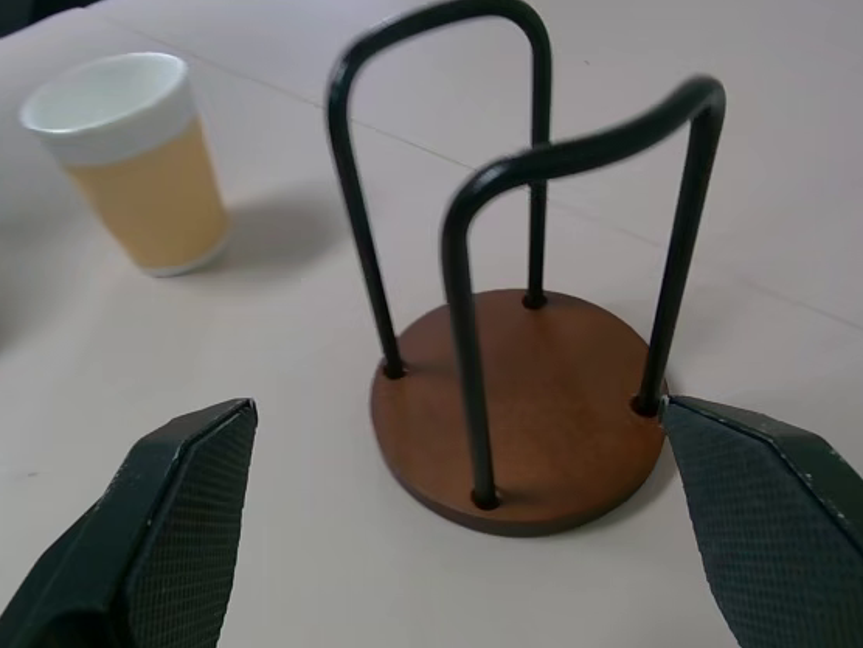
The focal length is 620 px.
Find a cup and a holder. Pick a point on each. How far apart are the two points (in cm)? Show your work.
Cup: at (118, 123), depth ≈ 25.2 cm
Holder: at (571, 442), depth ≈ 20.1 cm
Offset in the image plane ≈ 21.3 cm
Depth offset = 25.2 - 20.1 = 5.1 cm
Distance = sqrt(offset in the image plane^2 + depth offset^2) = sqrt(21.3^2 + 5.1^2) = 21.9 cm
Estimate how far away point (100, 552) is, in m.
0.060
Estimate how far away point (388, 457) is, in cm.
21.0
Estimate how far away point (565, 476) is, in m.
0.193
